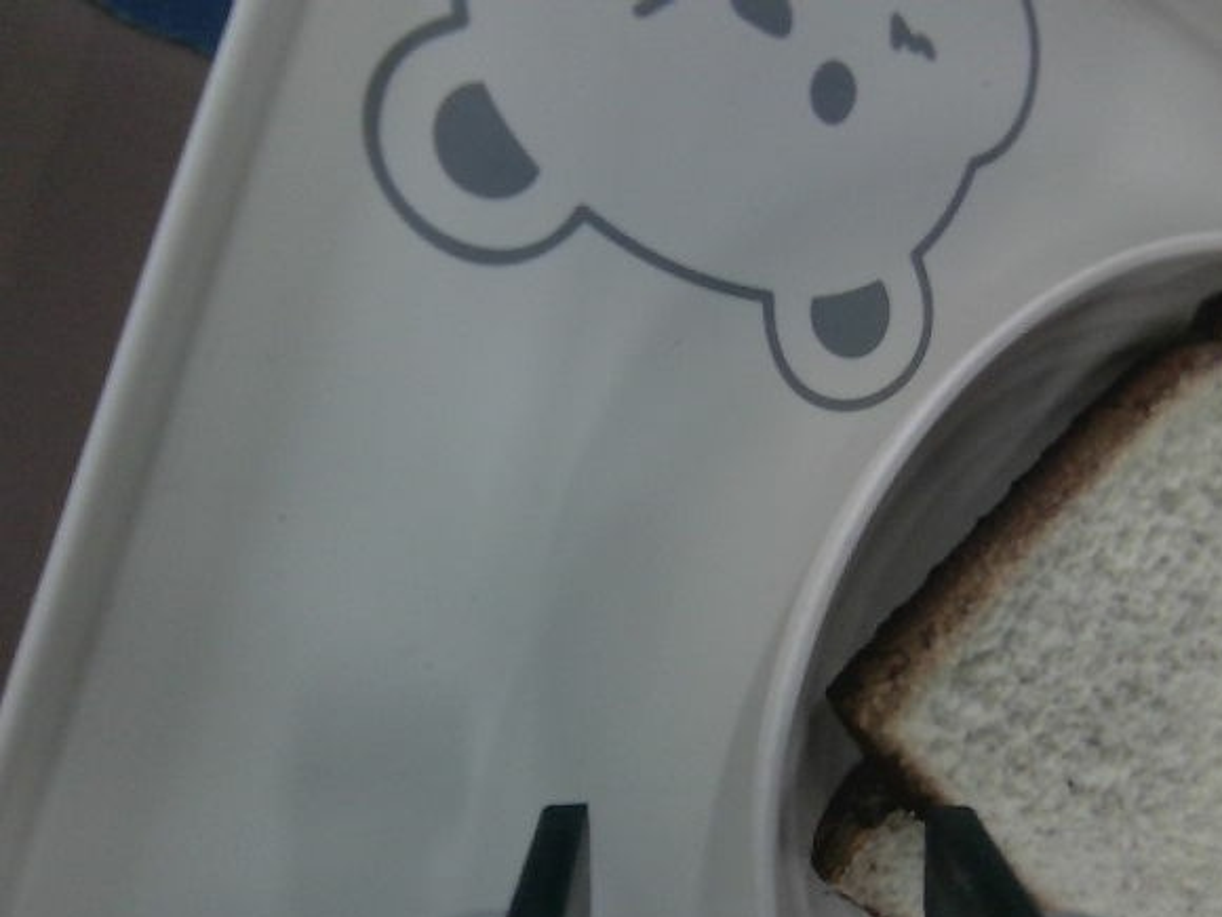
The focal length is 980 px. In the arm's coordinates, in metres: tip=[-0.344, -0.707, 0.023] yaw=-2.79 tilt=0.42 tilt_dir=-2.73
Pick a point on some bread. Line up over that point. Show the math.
Bread: pixel (1180, 633)
Spot straight below the gripper: (707, 820)
Error right in the image ≈ 0.069 m
Error up in the image ≈ 0.035 m
Image right, in the arm's axes = (cos(yaw), sin(yaw)) = (cos(-2.79), sin(-2.79)) = (-0.939, -0.344)
Image up, in the arm's axes = (-sin(yaw), cos(yaw)) = (0.344, -0.939)
Move = error right × image right + error up × image up = 0.069 × (-0.939, -0.344) + 0.035 × (0.344, -0.939) = (-0.053, -0.057) m
Target = tip + move = (-0.344, -0.707) + (-0.053, -0.057) = (-0.397, -0.764) m
Distance to move = √((-0.053)² + (-0.057)²) = 0.078 m
Lined up before the move (within 0.02 m)? 0.078 ≥ 0.02, so no
